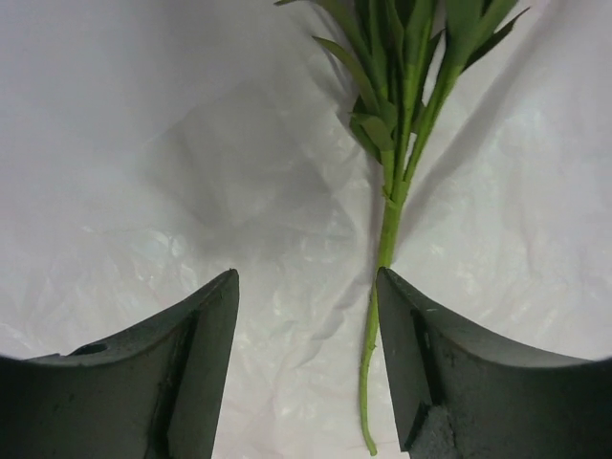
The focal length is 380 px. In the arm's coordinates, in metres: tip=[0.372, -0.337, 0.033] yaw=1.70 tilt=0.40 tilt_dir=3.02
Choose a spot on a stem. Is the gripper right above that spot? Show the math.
Stem: at (392, 209)
Going straight down, the gripper lands at: (303, 254)
Gap right in the picture ≈ 0.036 m
Gap up in the picture ≈ 0.022 m
Picture right, in the arm's axes = (cos(yaw), sin(yaw)) = (cos(1.70), sin(1.70)) = (-0.129, 0.992)
Picture up, in the arm's axes = (-sin(yaw), cos(yaw)) = (-0.992, -0.129)
Move = gap right * picture right + gap up * picture up = 0.036 * (-0.129, 0.992) + 0.022 * (-0.992, -0.129) = (-0.026, 0.033) m
Goal = tip + move = (0.372, -0.337) + (-0.026, 0.033) = (0.346, -0.304) m
Length of the move = sqrt((-0.026)^2 + 0.033^2) = 0.042 m
Lined up (within 0.02 m)? 0.042 >= 0.02, so no
